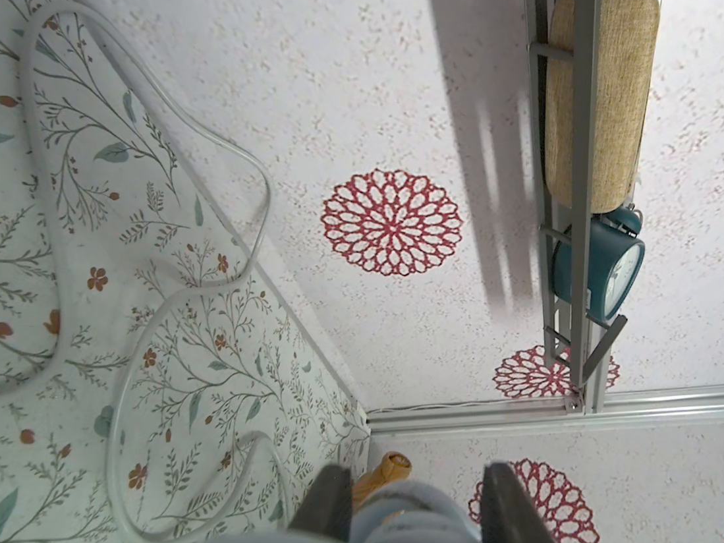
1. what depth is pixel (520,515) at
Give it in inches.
The distance from the camera to pixel (520,515) is 3.0 inches.
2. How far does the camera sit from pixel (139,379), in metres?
The estimated depth of pixel (139,379) from the camera is 0.369 metres.
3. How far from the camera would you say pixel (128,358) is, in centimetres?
In this image, the depth of pixel (128,358) is roughly 36.3 centimetres.
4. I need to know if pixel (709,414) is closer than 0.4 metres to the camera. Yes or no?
No
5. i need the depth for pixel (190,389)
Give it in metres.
Pixel (190,389) appears at a camera distance of 0.418 metres.
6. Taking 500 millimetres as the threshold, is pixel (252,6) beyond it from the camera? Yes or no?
No
